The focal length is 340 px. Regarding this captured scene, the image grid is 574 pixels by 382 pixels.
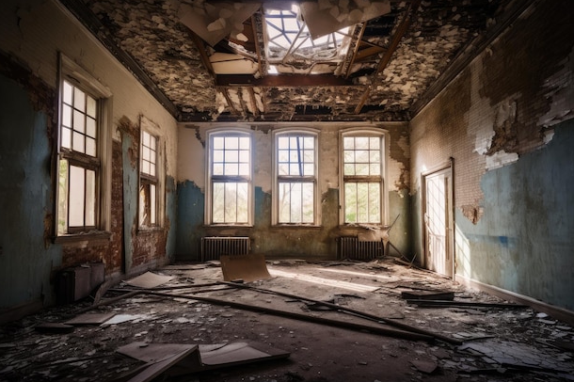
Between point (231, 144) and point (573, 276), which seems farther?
point (231, 144)

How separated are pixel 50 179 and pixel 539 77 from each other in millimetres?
5449

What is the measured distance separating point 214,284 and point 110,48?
12.5 feet

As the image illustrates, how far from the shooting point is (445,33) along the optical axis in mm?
4850

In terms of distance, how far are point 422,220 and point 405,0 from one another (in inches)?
191

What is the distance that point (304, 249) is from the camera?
27.5ft

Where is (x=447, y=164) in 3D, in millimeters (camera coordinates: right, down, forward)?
(2866, -478, 6149)

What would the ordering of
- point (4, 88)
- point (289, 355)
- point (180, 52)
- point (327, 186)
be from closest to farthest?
point (289, 355)
point (4, 88)
point (180, 52)
point (327, 186)

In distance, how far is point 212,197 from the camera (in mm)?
8493

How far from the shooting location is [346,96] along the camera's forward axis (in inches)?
294

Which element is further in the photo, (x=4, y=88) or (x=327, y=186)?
(x=327, y=186)

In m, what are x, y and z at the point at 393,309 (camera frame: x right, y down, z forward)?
(1.21, 1.34, 3.89)

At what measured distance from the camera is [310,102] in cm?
786

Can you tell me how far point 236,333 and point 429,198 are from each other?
18.3 ft

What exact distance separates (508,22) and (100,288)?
6.06 m

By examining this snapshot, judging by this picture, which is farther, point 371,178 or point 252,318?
point 371,178

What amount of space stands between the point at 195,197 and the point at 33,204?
4.94m

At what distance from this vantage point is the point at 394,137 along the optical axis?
27.9ft

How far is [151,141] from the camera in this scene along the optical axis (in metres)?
7.03

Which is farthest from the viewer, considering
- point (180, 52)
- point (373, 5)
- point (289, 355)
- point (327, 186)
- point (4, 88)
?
point (327, 186)

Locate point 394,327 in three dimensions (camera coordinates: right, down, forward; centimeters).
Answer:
(100, 127, 320)

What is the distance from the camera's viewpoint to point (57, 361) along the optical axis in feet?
7.77

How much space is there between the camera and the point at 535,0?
3740 mm
